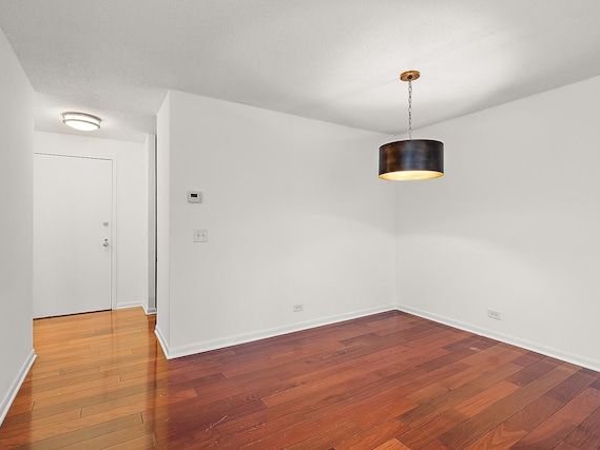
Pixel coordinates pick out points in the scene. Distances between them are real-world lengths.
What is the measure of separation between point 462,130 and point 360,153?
1277mm

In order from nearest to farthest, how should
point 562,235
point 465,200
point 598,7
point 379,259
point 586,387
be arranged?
point 598,7, point 586,387, point 562,235, point 465,200, point 379,259

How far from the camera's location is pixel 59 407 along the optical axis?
2249mm

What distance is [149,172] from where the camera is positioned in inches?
179

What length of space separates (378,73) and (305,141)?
1.39 m

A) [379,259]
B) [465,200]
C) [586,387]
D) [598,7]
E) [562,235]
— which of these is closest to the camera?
[598,7]

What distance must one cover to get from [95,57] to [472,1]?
267cm

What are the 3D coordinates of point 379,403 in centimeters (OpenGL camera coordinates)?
(57, -129, -232)

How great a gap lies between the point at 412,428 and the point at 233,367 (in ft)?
5.16

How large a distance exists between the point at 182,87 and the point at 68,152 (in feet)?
8.68

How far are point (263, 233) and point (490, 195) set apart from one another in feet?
8.49

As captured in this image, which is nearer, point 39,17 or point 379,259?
point 39,17

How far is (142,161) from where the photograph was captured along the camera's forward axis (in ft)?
16.7

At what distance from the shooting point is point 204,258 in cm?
329

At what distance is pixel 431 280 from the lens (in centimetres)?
425

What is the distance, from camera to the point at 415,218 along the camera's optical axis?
14.7 feet

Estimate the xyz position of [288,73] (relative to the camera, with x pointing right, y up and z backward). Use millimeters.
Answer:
(-99, 1309, -2773)

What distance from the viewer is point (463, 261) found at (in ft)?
12.7

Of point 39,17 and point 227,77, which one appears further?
point 227,77

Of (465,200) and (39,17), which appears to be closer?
(39,17)

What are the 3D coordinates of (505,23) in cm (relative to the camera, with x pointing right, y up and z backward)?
(132, 129, -205)

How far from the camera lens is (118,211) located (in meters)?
4.89

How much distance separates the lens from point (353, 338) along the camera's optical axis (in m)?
3.59
